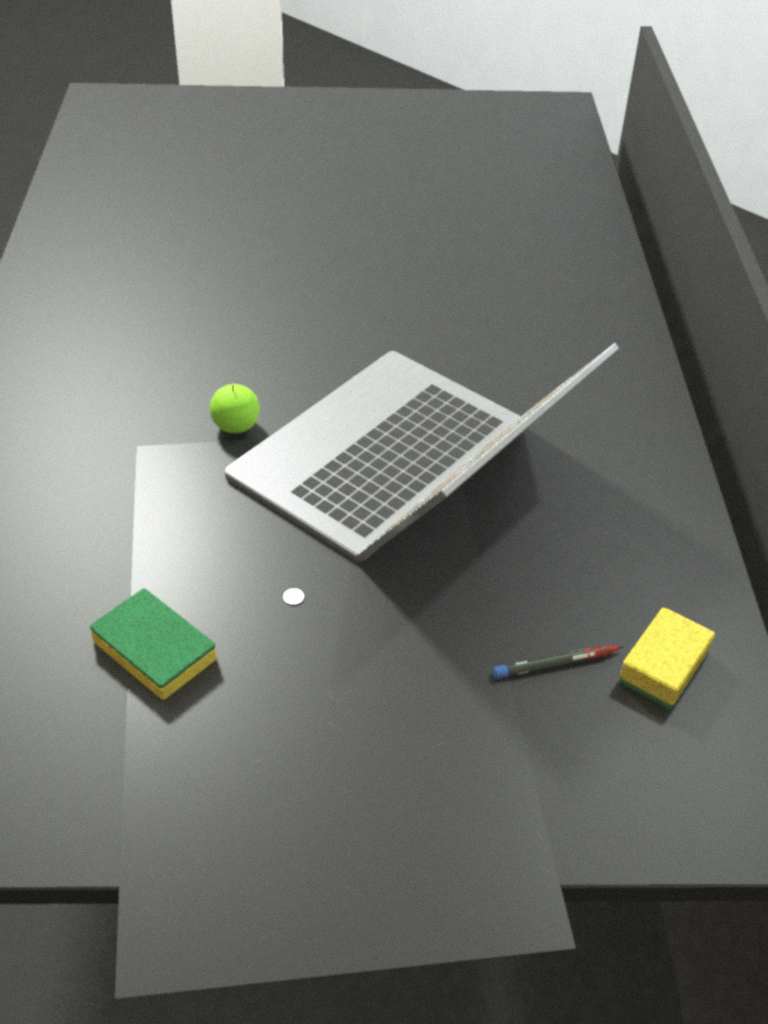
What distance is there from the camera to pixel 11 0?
4.434 metres

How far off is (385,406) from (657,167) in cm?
79.4

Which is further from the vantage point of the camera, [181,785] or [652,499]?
[652,499]

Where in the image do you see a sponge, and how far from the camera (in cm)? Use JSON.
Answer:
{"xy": [666, 658], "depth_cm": 115.3}

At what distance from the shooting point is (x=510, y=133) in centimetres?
200.2

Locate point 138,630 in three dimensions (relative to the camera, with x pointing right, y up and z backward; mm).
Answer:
(-245, -118, -1170)

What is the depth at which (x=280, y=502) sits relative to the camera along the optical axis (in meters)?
1.324

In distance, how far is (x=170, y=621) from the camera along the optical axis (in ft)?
3.870

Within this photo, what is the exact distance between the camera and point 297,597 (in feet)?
4.057

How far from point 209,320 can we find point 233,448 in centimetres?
26.8

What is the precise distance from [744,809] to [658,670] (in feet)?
0.494

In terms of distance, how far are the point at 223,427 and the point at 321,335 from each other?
0.245 m

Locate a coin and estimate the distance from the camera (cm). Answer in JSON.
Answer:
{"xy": [293, 596], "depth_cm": 123.8}

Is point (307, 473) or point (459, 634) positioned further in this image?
point (307, 473)

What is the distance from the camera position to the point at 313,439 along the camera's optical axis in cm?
140.3

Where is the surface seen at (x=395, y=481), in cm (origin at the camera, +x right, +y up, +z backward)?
(1.3, 3.5, -135.4)

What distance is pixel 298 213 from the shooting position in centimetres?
179.7

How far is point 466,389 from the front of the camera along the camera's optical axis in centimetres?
147.9
